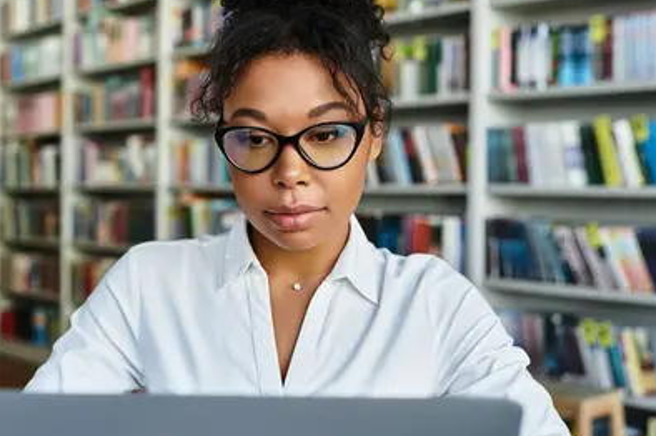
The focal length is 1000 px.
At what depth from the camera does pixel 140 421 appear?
473 millimetres

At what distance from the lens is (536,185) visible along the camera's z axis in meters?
3.60

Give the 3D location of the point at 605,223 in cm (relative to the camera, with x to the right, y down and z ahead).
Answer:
(101, 2, 370)

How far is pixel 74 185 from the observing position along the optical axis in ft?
19.2

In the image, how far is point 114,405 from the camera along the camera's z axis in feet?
1.55

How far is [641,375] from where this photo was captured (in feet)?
11.1

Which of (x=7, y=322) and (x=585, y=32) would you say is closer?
(x=585, y=32)

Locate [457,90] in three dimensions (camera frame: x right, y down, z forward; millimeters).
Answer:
(492, -486, 3882)

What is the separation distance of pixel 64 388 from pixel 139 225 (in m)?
4.19

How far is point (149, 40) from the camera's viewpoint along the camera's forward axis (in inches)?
210

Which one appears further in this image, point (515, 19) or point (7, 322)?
point (7, 322)

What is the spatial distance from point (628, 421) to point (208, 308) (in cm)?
267

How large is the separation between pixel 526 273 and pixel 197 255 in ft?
8.12

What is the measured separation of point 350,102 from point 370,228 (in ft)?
9.72

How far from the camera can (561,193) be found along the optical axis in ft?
11.7

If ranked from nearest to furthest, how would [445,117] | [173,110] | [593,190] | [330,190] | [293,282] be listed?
1. [330,190]
2. [293,282]
3. [593,190]
4. [445,117]
5. [173,110]

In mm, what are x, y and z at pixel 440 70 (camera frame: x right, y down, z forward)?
(432, -567, 3911)

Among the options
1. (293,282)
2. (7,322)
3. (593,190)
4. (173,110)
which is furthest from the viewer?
(7,322)

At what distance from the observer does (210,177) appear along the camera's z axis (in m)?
4.89

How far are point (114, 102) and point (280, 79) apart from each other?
468cm

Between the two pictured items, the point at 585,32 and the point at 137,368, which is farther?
the point at 585,32

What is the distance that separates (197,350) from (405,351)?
26 cm

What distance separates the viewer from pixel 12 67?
640 centimetres
